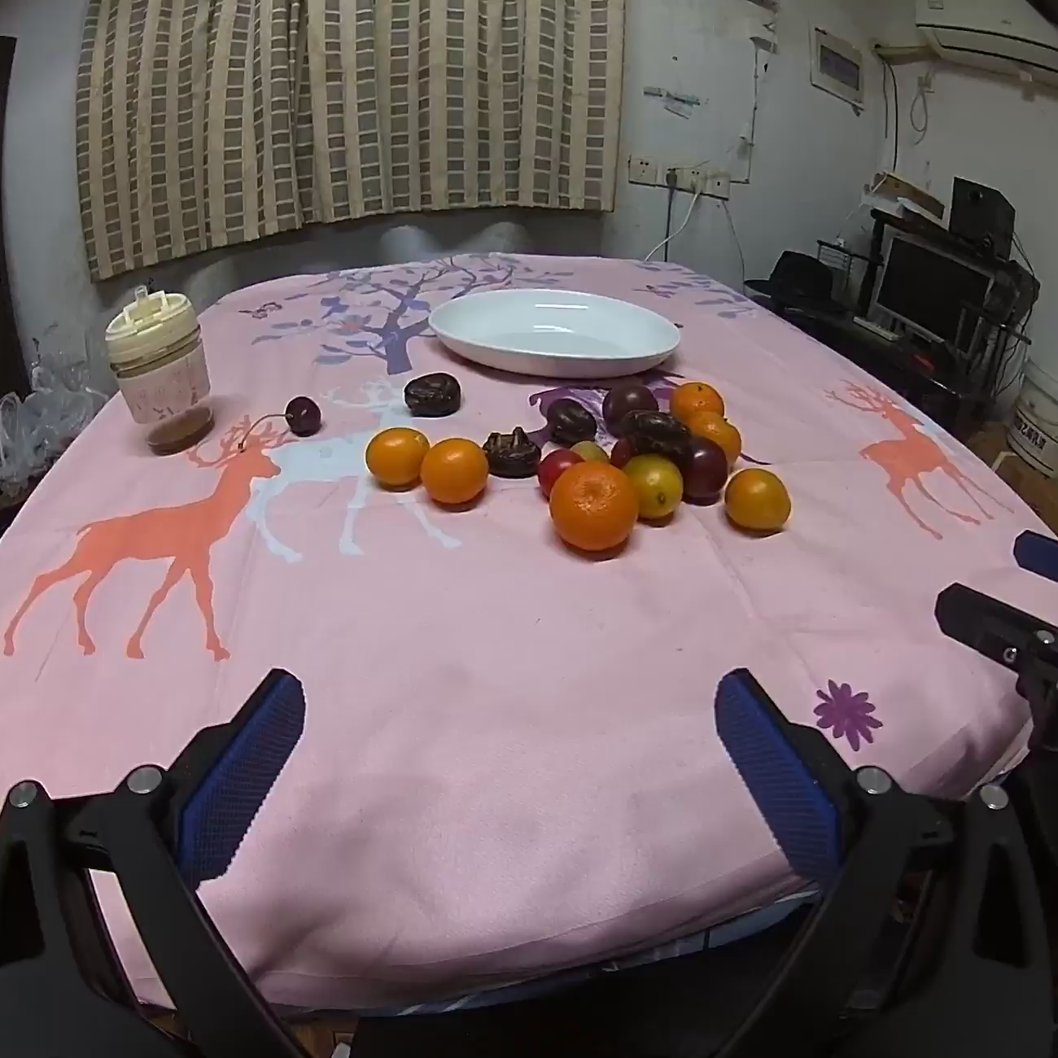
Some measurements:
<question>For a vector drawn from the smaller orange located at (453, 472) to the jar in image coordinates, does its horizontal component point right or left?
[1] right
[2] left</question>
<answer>[2]</answer>
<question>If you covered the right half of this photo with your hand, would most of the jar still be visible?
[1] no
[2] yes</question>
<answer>[2]</answer>
